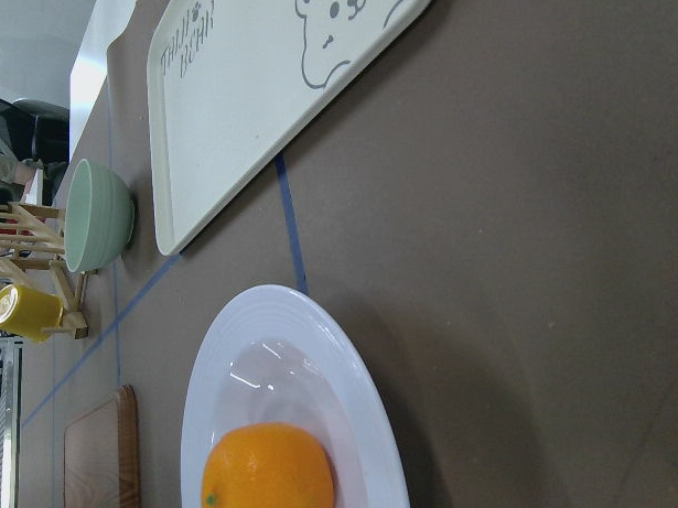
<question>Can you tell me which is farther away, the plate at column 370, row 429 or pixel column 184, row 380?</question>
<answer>pixel column 184, row 380</answer>
